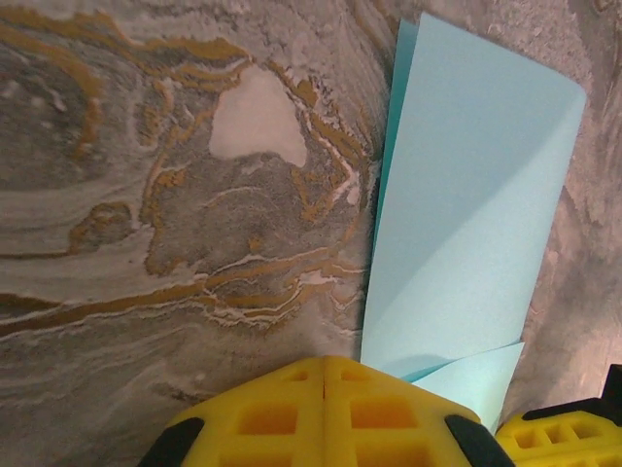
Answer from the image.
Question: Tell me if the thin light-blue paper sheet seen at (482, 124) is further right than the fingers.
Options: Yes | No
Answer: Yes

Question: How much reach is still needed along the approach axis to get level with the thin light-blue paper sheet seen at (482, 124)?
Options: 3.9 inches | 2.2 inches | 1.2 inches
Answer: 2.2 inches

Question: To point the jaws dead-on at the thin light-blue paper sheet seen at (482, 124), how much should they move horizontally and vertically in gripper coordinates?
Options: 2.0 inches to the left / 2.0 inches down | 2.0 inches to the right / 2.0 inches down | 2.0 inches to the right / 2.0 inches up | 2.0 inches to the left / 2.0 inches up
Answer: 2.0 inches to the right / 2.0 inches up

